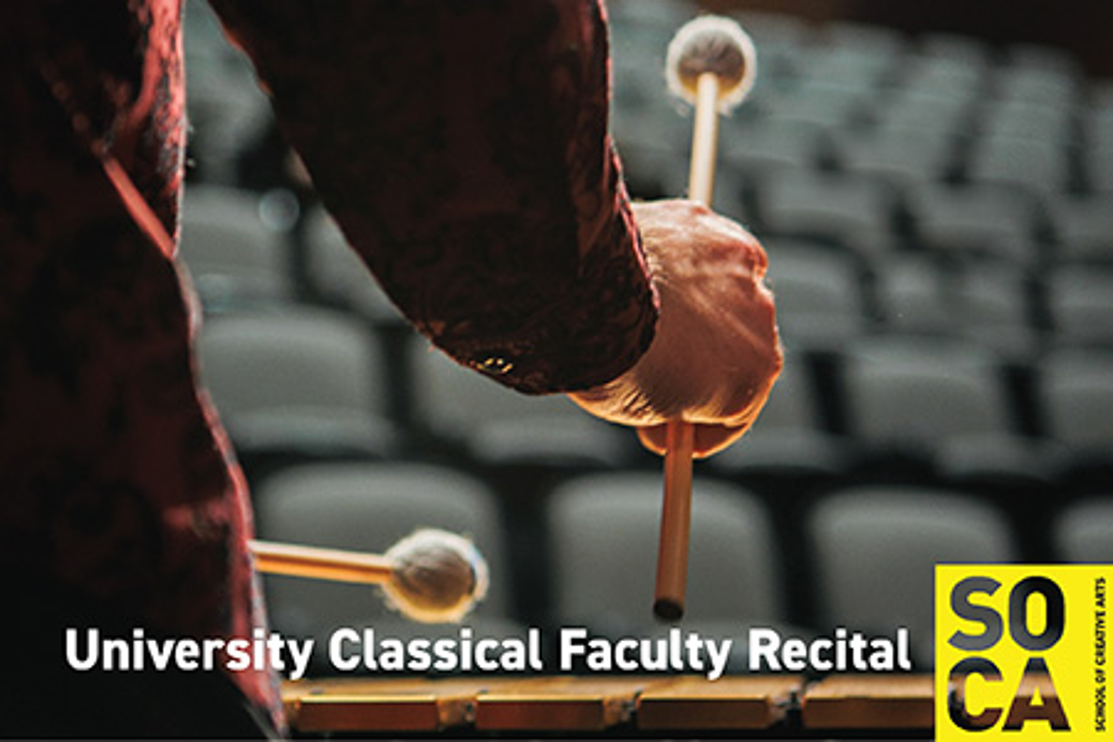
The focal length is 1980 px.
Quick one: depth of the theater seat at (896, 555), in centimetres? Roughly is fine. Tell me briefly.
The camera is separated from the theater seat at (896, 555) by 441 cm.

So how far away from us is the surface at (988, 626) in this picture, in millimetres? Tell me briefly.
The surface at (988, 626) sits 3195 mm from the camera.

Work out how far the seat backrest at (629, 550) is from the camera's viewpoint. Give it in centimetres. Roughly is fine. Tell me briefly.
From the lens, the seat backrest at (629, 550) is about 430 cm away.

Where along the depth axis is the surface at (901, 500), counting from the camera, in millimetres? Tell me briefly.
From the lens, the surface at (901, 500) is about 4543 mm away.

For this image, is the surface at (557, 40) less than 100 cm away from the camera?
No.

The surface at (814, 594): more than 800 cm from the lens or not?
No.

